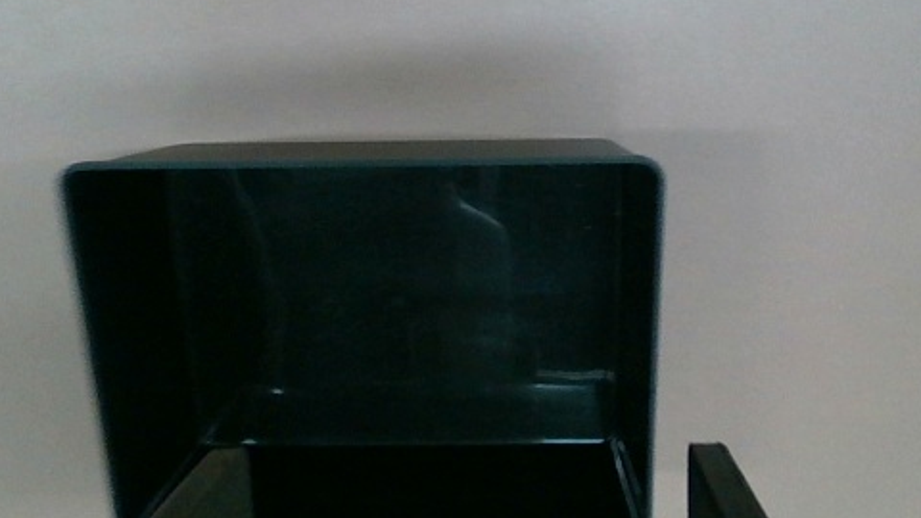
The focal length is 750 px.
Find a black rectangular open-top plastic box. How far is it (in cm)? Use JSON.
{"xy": [413, 323], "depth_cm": 49.4}
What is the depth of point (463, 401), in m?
0.506
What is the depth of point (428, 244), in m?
0.480
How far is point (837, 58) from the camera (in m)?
0.467
